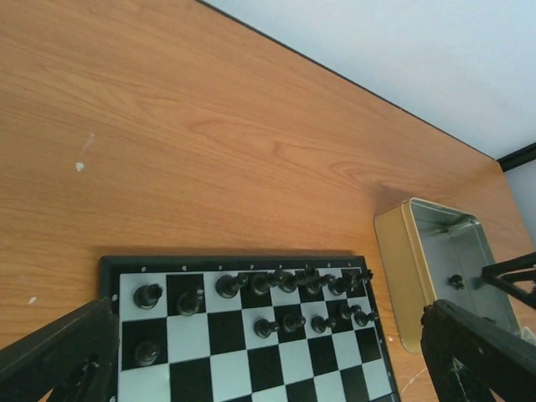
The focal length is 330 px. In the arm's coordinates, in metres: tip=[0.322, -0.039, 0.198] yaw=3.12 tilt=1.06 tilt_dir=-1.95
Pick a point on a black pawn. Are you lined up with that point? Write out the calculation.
Black pawn: at (147, 295)
Where the gripper would land if lowered vertically: (137, 360)
Gap right in the picture: about -0.003 m
Gap up in the picture: about 0.041 m
Picture right, in the arm's axes = (cos(yaw), sin(yaw)) = (cos(3.12), sin(3.12)) = (-1.000, 0.022)
Picture up, in the arm's axes = (-sin(yaw), cos(yaw)) = (-0.022, -1.000)
Move = gap right * picture right + gap up * picture up = -0.003 * (-1.000, 0.022) + 0.041 * (-0.022, -1.000) = (0.002, -0.041) m
Target = tip + move = (0.322, -0.039) + (0.002, -0.041) = (0.324, -0.080) m
Distance to move = sqrt(0.002^2 + (-0.041)^2) = 0.041 m
Lined up (within 0.02 m)? 0.041 >= 0.02, so no
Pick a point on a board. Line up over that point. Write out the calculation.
Board: at (213, 358)
Where the gripper would land if lowered vertically: (137, 360)
Gap right in the picture: about 0.056 m
Gap up in the picture: about 0.004 m
Picture right, in the arm's axes = (cos(yaw), sin(yaw)) = (cos(3.12), sin(3.12)) = (-1.000, 0.022)
Picture up, in the arm's axes = (-sin(yaw), cos(yaw)) = (-0.022, -1.000)
Move = gap right * picture right + gap up * picture up = 0.056 * (-1.000, 0.022) + 0.004 * (-0.022, -1.000) = (-0.056, -0.003) m
Target = tip + move = (0.322, -0.039) + (-0.056, -0.003) = (0.266, -0.042) m
Distance to move = sqrt((-0.056)^2 + (-0.003)^2) = 0.056 m
Lined up before the move (within 0.02 m)? 0.056 >= 0.02, so no
